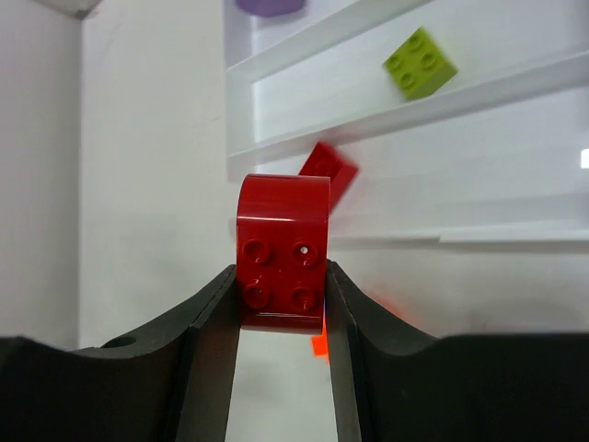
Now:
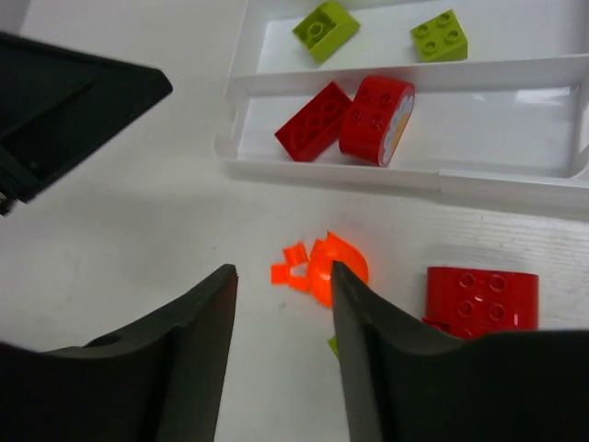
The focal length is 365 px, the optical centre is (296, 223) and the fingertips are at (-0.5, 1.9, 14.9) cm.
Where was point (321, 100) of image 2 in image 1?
[315, 161]
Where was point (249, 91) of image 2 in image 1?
[253, 161]
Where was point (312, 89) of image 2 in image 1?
[304, 147]
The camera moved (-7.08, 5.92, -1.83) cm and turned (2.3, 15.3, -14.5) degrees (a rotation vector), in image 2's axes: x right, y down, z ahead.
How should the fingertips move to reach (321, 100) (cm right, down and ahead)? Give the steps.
Match in image 1: (315, 161)
Lens distortion: small
With the camera's turn undone = (315, 161) rotated by (-2.3, -15.3, 14.5) degrees = (231, 169)
Shift in x = 231 - 321 = -90 px
Pixels from centre = 231 - 296 = -65 px
Depth = (focal length · move right - pixels from centre · move ahead) / shift = (365 · (-7.08) - (-65) · (-1.83)) / (-90) = (-2584.2 - 118.95) / (-90) = -2703.15 / (-90) = 30.0 cm
Right of the camera = (x - centre x) · depth / focal length = (321 - 296) · 30.0 / 365 = 2.1 cm
Down from the camera = (y - centre y) · depth / focal length = (100 - 223) · 30.0 / 365 = -10.1 cm
From the fingertips = (right, down, depth) - fingertips = (2.1, -10.1, 30.0) - (-0.5, 1.9, 14.9) = (2.6, -12.0, 15.1) cm
Between the fingers? no
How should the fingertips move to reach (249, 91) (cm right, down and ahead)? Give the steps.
Match in image 1: (253, 161)
Lens distortion: small
With the camera's turn undone = (253, 161) rotated by (-2.3, -15.3, 14.5) degrees = (167, 150)
Shift in x = 167 - 249 = -82 px
Pixels from centre = 167 - 296 = -129 px
Depth = (focal length · move right - pixels from centre · move ahead) / shift = (365 · (-7.08) - (-129) · (-1.83)) / (-82) = (-2584.2 - 236.07) / (-82) = -2820.27 / (-82) = 34.4 cm
Right of the camera = (x - centre x) · depth / focal length = (249 - 296) · 34.4 / 365 = -4.4 cm
Down from the camera = (y - centre y) · depth / focal length = (91 - 223) · 34.4 / 365 = -12.4 cm
From the fingertips = (right, down, depth) - fingertips = (-4.4, -12.4, 34.4) - (-0.5, 1.9, 14.9) = (-3.9, -14.3, 19.5) cm
Between the fingers? no
